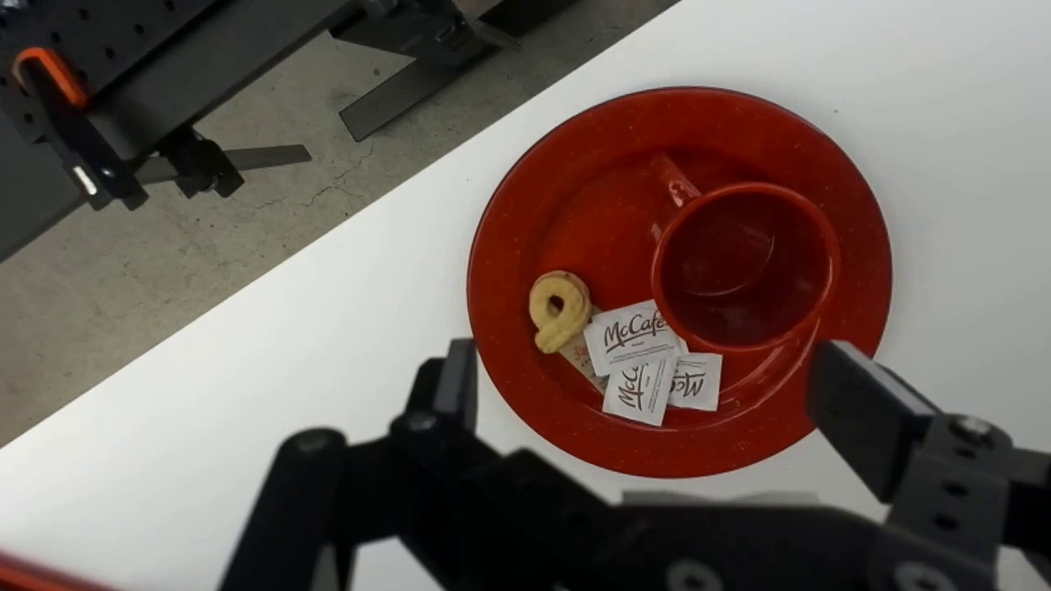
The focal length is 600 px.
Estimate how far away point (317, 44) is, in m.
1.301
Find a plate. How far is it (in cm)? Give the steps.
Location: (673, 452)
Edge pixels: (547, 439), (806, 120)
Size in pixels = √((806 − 547)² + (439 − 120)²) = 411 px
Real size ≈ 27.6 cm
Depth = focal length × real size ÷ size in pixels = 600 × 27.6 ÷ 411 = 40.3 cm
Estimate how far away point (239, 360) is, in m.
0.481
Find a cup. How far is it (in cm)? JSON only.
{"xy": [746, 267], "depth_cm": 40.3}
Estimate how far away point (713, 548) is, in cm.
8.3
